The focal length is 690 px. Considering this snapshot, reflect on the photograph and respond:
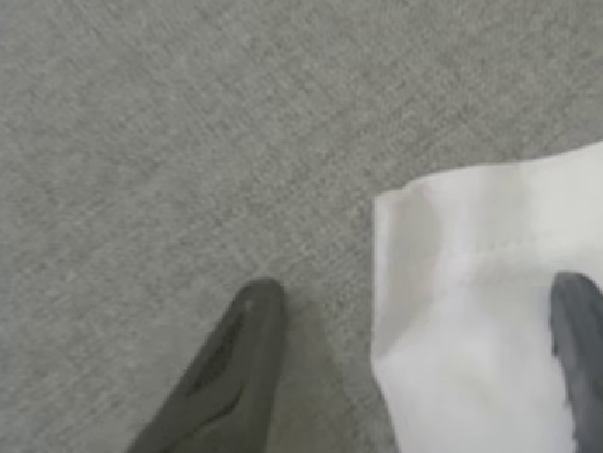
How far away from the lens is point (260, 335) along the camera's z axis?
0.309 ft

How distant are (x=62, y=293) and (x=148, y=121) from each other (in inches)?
1.23

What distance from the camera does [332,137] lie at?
113 mm

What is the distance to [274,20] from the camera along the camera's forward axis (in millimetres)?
123

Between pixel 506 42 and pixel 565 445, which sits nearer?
pixel 565 445

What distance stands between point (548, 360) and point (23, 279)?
0.082 meters

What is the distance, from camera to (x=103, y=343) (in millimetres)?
110

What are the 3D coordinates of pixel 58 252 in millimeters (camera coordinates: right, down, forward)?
(-38, 4, 116)

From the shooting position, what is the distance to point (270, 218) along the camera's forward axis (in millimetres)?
111

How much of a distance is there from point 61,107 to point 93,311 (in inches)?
1.47

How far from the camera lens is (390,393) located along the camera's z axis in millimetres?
98

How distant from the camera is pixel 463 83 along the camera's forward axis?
11.1 cm

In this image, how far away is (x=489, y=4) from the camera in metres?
0.115

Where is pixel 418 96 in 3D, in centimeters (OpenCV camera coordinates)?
(1.9, -2.2, 11.2)

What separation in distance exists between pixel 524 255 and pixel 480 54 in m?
0.036

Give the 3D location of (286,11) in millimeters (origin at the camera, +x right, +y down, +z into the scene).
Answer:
(-2, -38, 123)

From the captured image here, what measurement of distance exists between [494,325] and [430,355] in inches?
0.41

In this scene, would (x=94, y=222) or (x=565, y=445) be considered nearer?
(x=565, y=445)

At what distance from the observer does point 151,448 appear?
3.07 inches

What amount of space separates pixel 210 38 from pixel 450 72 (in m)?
0.043
